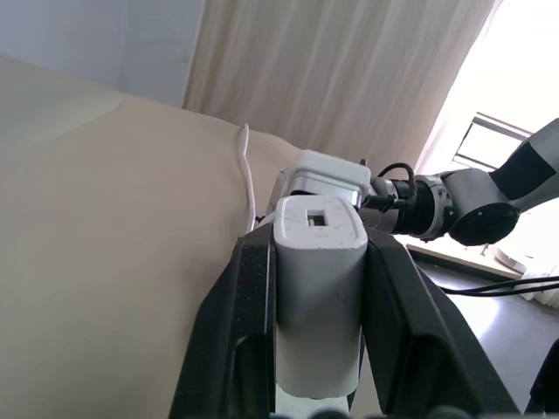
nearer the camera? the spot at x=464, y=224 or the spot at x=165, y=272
the spot at x=165, y=272

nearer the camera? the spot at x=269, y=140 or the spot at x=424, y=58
the spot at x=269, y=140

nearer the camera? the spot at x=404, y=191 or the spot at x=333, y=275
the spot at x=333, y=275

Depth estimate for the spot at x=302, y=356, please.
88 mm

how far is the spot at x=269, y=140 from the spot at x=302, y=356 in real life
606 mm

